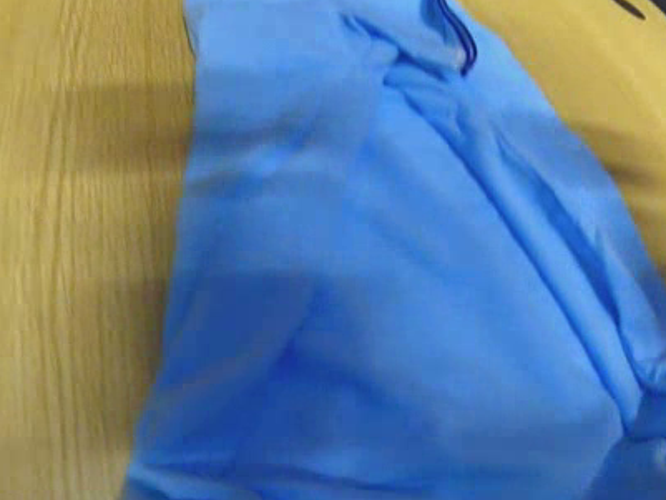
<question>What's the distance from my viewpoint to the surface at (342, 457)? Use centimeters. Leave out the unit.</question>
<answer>14.7</answer>
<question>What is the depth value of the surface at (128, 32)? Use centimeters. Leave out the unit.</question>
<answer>24.6</answer>
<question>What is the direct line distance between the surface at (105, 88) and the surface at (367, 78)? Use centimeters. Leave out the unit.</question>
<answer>11.7</answer>
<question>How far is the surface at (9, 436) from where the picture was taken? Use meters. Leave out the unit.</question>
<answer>0.132</answer>
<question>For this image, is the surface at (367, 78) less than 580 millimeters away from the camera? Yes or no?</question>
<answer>yes</answer>
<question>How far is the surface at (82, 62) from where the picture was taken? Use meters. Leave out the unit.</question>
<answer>0.227</answer>
